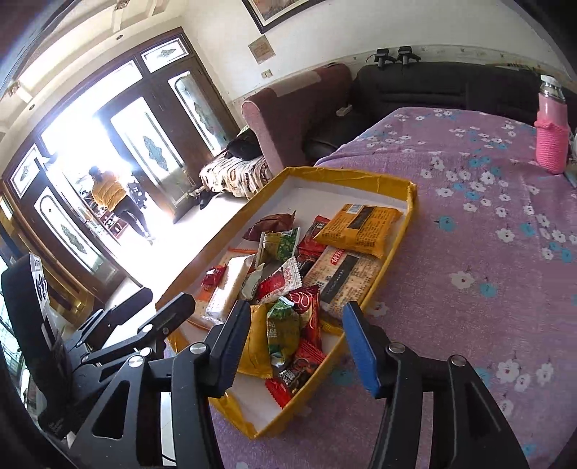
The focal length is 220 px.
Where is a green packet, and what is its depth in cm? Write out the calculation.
Position in the image: (283, 330)
Edges: (266, 335), (300, 334)
Span in the image = √((300 − 266)² + (335 − 334)²) = 34 px
Real span ≈ 3.0 cm
Distance from the camera = focal length × real span / span in the image = 220 × 3.0 / 34 = 19.4 cm
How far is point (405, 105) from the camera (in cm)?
109.3
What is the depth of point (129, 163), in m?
2.125
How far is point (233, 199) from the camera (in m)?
2.411
